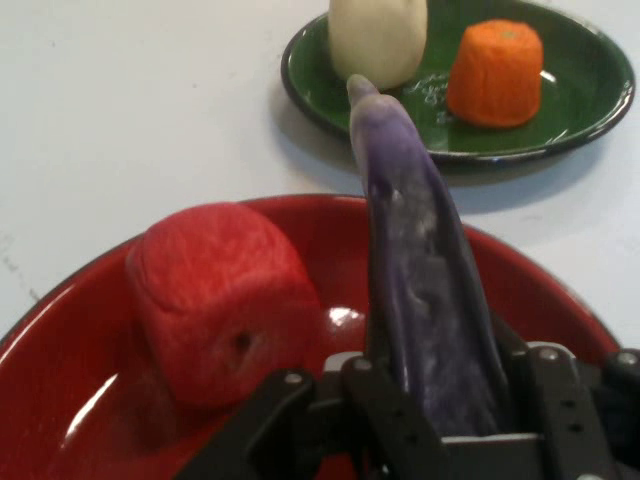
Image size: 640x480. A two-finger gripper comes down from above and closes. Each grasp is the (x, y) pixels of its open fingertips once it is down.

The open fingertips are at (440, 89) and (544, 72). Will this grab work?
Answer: Yes

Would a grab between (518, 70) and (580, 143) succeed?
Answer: No

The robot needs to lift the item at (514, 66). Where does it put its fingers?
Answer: [[434, 75], [557, 90]]

